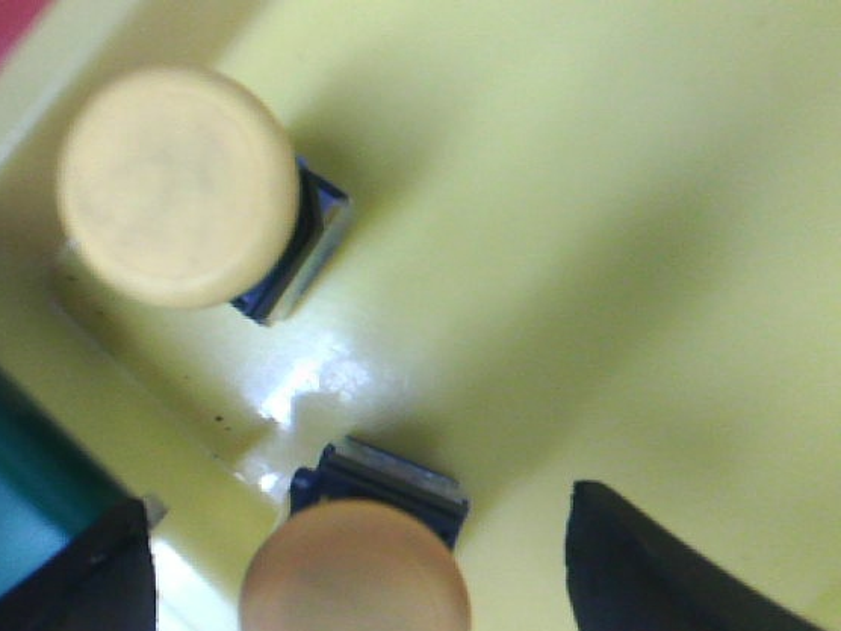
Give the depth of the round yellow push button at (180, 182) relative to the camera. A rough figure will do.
around 12cm
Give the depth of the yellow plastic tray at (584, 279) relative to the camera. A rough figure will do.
around 19cm
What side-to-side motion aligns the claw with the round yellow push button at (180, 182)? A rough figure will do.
left by 3cm
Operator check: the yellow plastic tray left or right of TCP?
right
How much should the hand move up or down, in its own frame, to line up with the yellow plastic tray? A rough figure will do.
up by 2cm
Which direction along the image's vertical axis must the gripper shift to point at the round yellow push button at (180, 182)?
up
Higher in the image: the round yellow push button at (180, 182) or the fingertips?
the round yellow push button at (180, 182)
